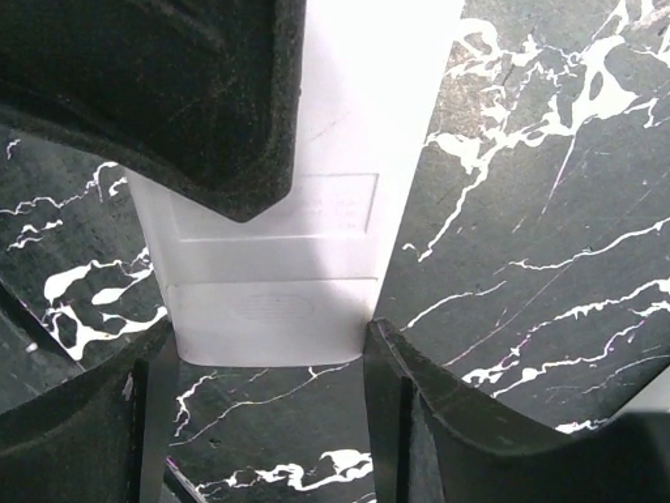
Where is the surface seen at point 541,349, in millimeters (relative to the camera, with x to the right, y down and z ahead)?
(91, 44, 255)

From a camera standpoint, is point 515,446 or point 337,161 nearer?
point 515,446

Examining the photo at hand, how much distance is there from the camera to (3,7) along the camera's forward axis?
60 mm

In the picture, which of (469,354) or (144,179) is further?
(469,354)

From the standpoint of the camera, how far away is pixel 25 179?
211 mm

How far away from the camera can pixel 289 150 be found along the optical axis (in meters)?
0.087

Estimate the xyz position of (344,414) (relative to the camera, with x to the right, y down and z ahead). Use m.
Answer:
(0.004, 0.078, 0.268)

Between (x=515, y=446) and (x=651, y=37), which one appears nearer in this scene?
(x=515, y=446)

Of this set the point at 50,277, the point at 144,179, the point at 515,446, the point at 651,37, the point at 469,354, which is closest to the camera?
the point at 515,446

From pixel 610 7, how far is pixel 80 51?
0.185m

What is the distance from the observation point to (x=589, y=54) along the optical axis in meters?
0.200

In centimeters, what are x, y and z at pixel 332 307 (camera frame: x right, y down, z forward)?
(-0.1, 1.3, 13.1)

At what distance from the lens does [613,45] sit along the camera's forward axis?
199 millimetres

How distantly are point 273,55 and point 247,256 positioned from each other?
0.166 ft

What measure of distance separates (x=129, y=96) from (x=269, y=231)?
0.142ft

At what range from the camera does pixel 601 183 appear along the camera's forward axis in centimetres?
22.1

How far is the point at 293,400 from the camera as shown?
263 millimetres

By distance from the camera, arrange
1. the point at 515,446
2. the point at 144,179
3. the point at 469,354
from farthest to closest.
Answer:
the point at 469,354 > the point at 144,179 > the point at 515,446

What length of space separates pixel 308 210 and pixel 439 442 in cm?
5.2

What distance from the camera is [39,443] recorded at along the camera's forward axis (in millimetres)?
65

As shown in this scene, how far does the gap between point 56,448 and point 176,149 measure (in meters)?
0.043

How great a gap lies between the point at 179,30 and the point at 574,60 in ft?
0.565

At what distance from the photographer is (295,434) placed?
10.74 inches
